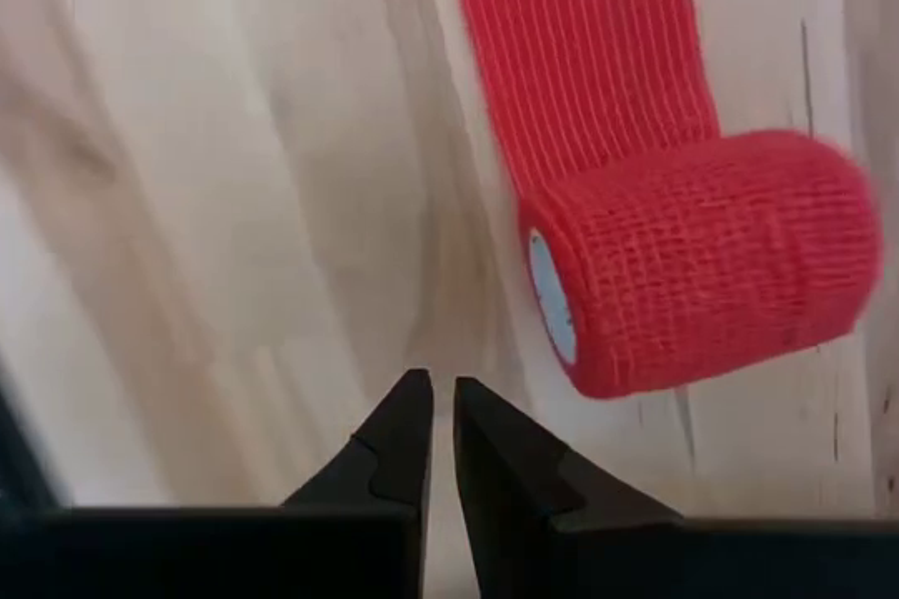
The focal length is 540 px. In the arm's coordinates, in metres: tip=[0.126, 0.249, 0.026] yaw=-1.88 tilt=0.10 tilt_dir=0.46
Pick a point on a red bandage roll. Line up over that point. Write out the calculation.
Red bandage roll: pixel (700, 265)
Going straight down, the gripper lands at: (443, 335)
Offset right in the image ≈ 0.042 m
Offset up in the image ≈ 0.029 m
Image right, in the arm's axes = (cos(yaw), sin(yaw)) = (cos(-1.88), sin(-1.88)) = (-0.304, -0.953)
Image up, in the arm's axes = (-sin(yaw), cos(yaw)) = (0.953, -0.304)
Move = offset right × image right + offset up × image up = 0.042 × (-0.304, -0.953) + 0.029 × (0.953, -0.304) = (0.015, -0.049) m
Goal = tip + move = (0.126, 0.249) + (0.015, -0.049) = (0.141, 0.200) m
Length of the move = √(0.015² + (-0.049)²) = 0.051 m
Lined up to begin with (within 0.02 m)? 0.051 ≥ 0.02, so no
